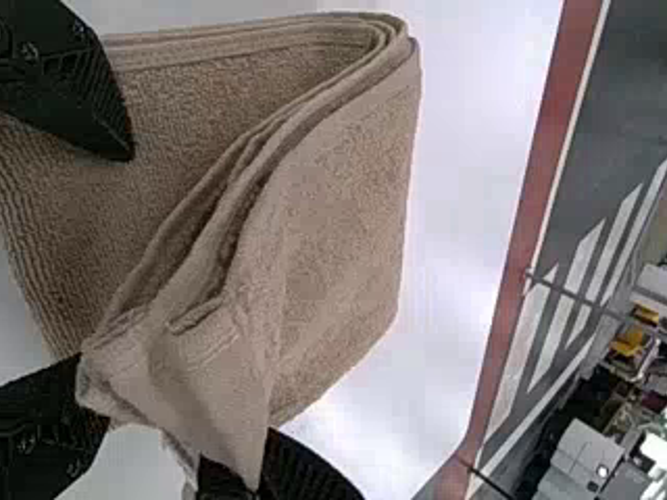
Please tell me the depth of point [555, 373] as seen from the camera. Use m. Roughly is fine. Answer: 5.6
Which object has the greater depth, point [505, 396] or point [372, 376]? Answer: point [505, 396]
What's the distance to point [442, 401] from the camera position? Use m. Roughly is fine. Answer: 0.7
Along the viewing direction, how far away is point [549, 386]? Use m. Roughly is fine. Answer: 5.6
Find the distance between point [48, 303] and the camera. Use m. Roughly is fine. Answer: 0.2
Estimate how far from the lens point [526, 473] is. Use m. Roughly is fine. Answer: 7.0
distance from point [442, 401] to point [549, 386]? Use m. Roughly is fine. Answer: 5.7
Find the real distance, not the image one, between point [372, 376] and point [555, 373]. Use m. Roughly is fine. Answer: 5.9
